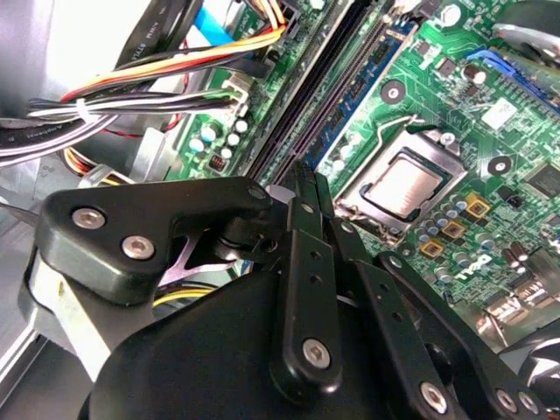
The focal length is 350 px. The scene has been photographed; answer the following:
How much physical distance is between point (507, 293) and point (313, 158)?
0.174 m

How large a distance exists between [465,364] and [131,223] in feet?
0.303

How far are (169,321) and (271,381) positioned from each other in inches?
0.88

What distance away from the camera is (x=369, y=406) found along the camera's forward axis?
0.068 meters

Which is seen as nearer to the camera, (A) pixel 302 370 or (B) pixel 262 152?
(A) pixel 302 370

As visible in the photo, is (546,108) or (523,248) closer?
(546,108)

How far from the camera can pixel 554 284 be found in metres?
0.206

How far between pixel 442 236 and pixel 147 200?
0.190 meters

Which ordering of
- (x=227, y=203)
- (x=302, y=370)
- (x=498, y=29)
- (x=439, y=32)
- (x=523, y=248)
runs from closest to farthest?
1. (x=302, y=370)
2. (x=227, y=203)
3. (x=498, y=29)
4. (x=439, y=32)
5. (x=523, y=248)

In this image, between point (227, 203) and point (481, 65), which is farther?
point (481, 65)

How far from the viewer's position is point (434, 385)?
0.071m

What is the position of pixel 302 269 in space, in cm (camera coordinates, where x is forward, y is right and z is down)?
(8.7, 0.6, 1.5)

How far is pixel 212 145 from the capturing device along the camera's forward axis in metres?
0.194

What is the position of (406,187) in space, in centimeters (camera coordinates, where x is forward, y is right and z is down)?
(19.4, 7.1, -1.1)

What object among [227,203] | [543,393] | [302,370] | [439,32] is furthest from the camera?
[543,393]

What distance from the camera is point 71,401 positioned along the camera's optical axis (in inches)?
8.02

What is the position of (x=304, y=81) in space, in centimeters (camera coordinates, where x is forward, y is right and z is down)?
(16.6, 1.2, -6.0)

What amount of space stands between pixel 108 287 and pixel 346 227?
0.288 feet

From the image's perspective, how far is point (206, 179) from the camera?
11.2 cm

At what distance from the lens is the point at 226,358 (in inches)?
2.51

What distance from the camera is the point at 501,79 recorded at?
0.163 meters

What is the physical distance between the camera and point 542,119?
0.567 ft

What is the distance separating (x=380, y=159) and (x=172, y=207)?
129 millimetres
